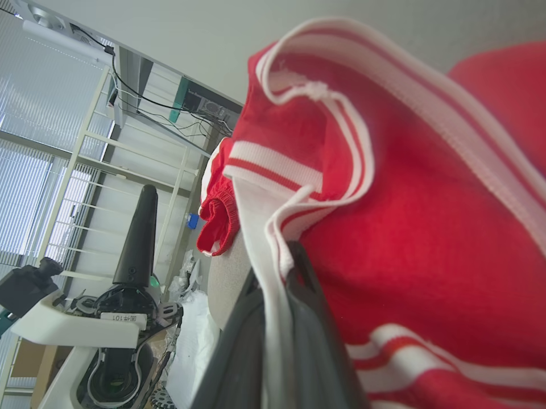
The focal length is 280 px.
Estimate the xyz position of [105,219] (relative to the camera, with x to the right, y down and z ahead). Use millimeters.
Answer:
(-1310, 119, 2208)

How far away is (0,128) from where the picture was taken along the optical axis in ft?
6.21

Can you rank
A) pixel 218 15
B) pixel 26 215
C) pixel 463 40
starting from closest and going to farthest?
pixel 463 40 < pixel 218 15 < pixel 26 215

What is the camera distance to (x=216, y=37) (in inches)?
33.95

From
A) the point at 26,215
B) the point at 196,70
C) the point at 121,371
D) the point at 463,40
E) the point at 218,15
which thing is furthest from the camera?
the point at 26,215

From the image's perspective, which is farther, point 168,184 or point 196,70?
point 168,184

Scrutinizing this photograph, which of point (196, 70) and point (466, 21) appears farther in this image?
point (196, 70)

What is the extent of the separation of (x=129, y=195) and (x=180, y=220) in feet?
1.41

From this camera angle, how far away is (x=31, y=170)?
6.570ft

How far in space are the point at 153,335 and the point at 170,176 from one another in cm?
232.3

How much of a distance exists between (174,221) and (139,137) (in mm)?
719

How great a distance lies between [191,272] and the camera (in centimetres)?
184.1

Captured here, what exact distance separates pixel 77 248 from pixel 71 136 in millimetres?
838

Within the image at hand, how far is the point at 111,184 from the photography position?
7.315ft

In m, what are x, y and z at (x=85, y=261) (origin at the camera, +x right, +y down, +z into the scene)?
(-1.440, 0.439, 2.137)

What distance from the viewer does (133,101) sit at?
1418mm

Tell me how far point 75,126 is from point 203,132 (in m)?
0.96

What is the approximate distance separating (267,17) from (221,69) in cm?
28.9

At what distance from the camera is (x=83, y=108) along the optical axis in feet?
7.06

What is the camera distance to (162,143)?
235.9 cm

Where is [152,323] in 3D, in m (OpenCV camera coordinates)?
(-0.093, 0.092, 0.212)

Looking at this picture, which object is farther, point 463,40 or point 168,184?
point 168,184

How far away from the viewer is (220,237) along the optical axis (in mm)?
469
